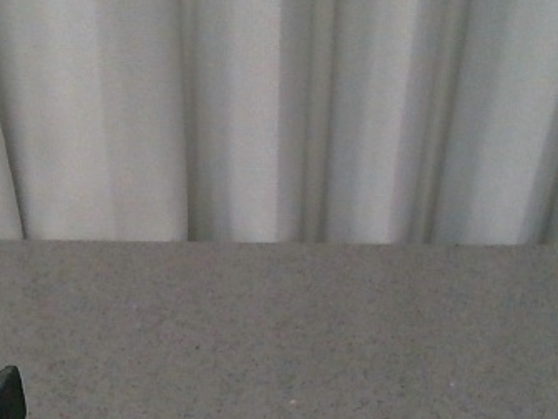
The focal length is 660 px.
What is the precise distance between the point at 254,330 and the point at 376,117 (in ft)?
0.792

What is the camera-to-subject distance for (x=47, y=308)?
22.83 inches

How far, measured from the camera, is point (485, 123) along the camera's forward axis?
0.679m

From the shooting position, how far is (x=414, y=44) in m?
0.614

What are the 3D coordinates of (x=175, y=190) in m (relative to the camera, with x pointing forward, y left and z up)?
(0.677, 0.108, 0.020)

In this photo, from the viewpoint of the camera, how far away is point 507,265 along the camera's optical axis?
26.61 inches

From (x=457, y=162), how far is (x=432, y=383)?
276mm

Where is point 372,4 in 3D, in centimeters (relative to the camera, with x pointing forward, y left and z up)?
(61.2, -8.4, 18.5)

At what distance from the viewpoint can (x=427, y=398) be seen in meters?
0.504

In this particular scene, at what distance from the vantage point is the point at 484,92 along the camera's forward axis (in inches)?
26.30

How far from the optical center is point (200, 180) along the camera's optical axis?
0.692 meters

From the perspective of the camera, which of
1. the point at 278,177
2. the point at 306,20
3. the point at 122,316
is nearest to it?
the point at 122,316

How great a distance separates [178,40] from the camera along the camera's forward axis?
1.991 feet

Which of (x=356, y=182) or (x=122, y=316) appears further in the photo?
(x=356, y=182)

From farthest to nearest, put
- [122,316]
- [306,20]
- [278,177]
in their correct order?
[278,177] > [306,20] > [122,316]

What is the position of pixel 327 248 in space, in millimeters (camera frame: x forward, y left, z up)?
(693, -50, -41)

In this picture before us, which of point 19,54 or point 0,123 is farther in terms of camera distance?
point 0,123

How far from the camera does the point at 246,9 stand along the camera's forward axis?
1.933 ft

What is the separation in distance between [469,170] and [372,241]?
12.4cm

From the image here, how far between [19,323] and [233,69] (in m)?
0.300

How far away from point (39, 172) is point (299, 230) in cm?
28.1

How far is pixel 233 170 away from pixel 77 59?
186 millimetres
